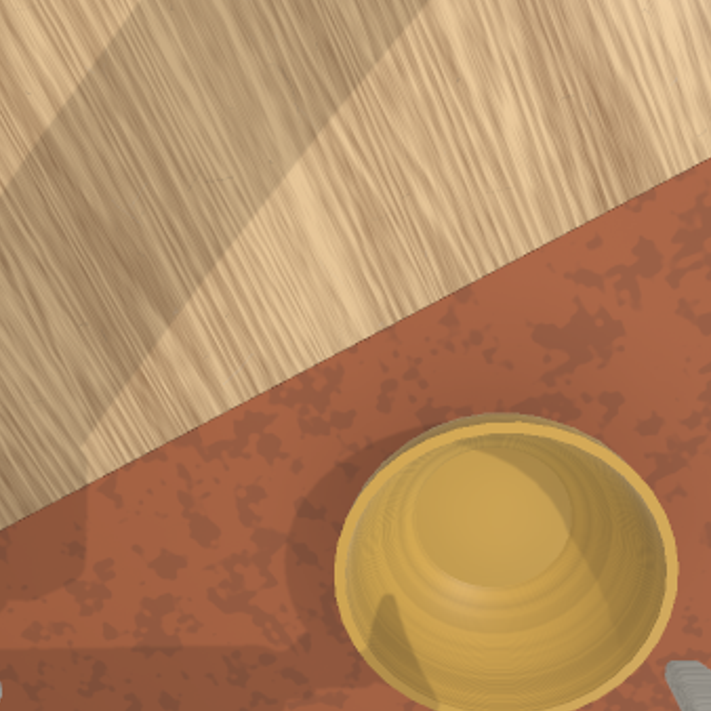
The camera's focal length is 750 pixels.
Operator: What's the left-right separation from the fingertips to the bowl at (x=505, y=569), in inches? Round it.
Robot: 2 inches right
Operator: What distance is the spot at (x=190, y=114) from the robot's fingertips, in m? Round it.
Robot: 0.15 metres
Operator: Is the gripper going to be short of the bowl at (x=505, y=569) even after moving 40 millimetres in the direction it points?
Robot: yes
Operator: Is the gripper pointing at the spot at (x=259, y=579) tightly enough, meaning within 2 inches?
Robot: no
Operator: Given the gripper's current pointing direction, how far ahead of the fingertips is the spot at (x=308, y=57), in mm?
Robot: 116 millimetres
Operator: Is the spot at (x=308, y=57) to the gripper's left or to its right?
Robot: left
